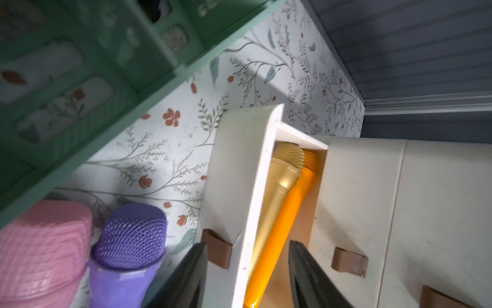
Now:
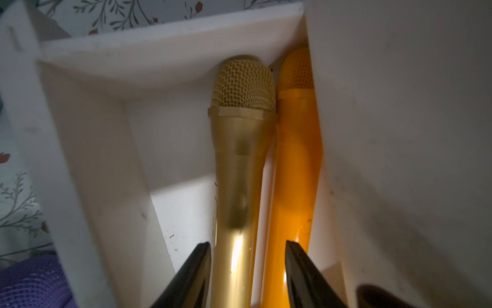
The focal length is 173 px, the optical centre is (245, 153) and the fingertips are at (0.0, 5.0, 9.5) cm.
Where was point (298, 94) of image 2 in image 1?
[306, 171]
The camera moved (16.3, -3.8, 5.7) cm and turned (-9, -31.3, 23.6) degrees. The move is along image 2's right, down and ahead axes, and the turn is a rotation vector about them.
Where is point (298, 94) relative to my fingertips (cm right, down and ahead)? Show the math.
Same point in image 1: (306, 171)
Lens distortion: small
With the camera's turn undone = (306, 171) rotated by (9, 31.3, -23.6) degrees = (452, 80)
Parallax in x = 452 - 298 = 154 px
Pixels from centre = 452 - 245 = 207 px
Depth = (focal length × move right - pixels from centre × move ahead) / parallax = (173 × 16.3 - 207 × 5.7) / 154 = (2819.9 - 1179.9) / 154 = 1640 / 154 = 10.6 cm
Right of the camera ≈ 3.3 cm
Down from the camera ≈ -3.4 cm
From the fingertips = (right, down, depth) - fingertips = (3.3, -3.4, 10.6) - (0.0, 5.0, 9.5) = (3.3, -8.4, 1.1) cm
Is that point where the fingertips would close? no
